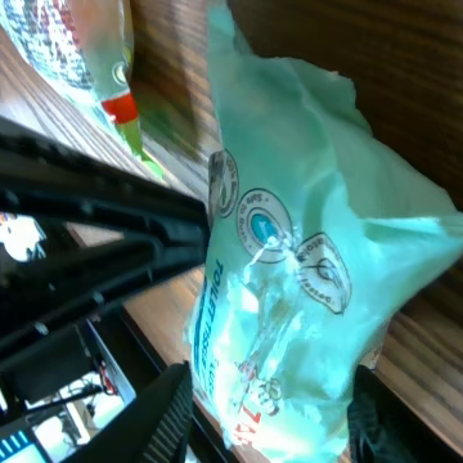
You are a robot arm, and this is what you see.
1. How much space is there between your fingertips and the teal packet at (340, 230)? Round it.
4 cm
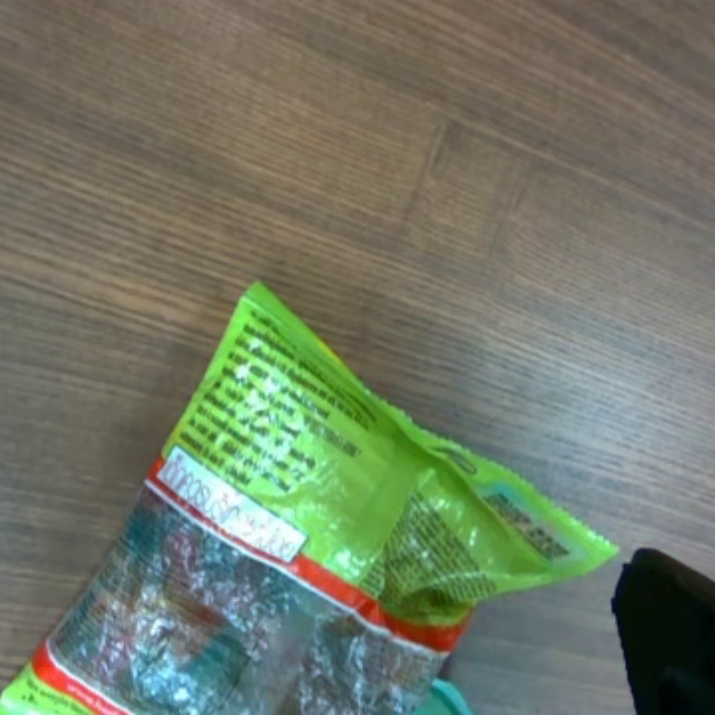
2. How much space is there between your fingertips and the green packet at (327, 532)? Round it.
10 cm
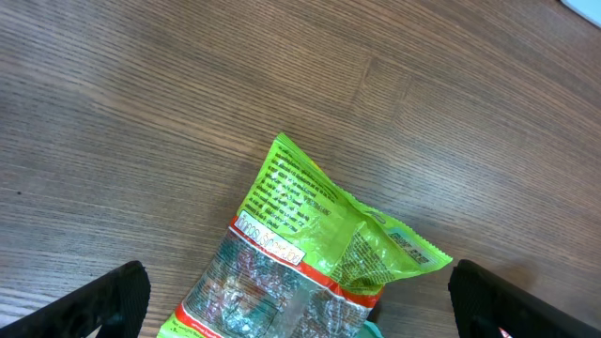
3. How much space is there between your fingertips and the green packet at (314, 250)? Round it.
10 cm
